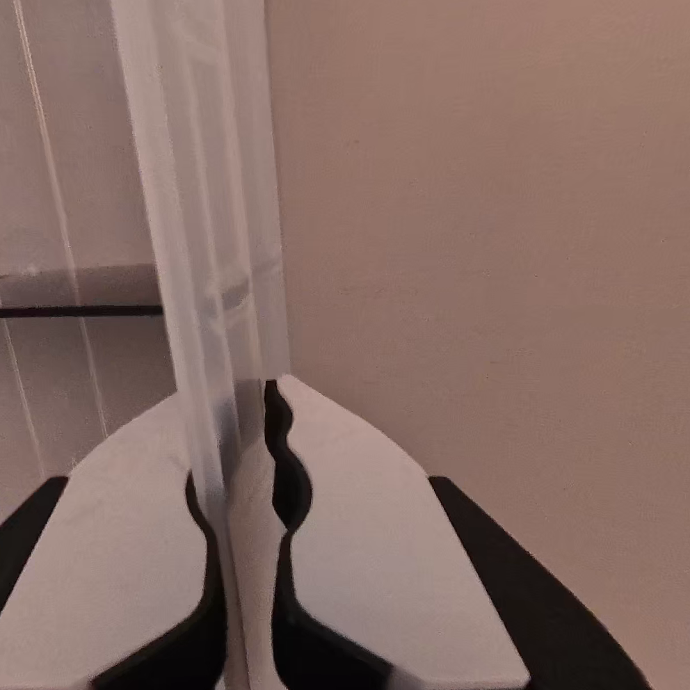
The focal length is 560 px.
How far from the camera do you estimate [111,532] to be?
77 millimetres

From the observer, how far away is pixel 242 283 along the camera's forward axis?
0.12m

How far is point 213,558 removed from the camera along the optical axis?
2.94 inches

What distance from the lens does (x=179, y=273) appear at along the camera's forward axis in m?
0.09

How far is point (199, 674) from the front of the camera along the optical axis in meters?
0.07

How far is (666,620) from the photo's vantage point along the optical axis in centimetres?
18.8

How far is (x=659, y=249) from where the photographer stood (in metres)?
0.16
